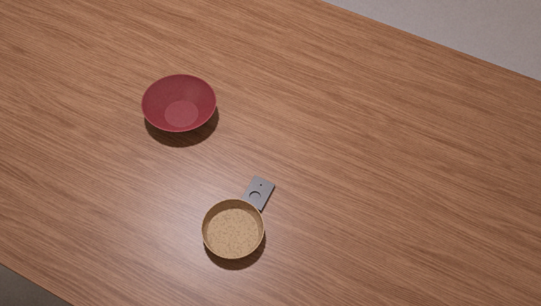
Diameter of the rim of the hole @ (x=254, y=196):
2.4 centimeters
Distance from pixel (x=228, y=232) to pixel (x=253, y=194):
9.4 centimeters
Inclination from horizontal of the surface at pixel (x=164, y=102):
43°
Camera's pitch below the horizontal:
58°
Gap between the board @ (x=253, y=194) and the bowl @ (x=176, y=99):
15.2 centimeters
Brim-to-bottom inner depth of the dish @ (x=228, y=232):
2.7 centimeters
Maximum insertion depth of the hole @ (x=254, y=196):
0.5 centimeters
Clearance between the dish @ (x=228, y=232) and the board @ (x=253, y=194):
0.9 centimeters
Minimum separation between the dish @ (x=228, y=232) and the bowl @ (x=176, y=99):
16.7 centimeters
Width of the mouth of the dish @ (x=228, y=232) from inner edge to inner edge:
11.2 centimeters
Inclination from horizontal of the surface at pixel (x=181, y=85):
47°
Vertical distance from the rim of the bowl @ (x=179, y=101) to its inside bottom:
4.3 centimeters
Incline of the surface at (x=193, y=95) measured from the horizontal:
44°
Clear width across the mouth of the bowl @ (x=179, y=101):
15.4 centimeters
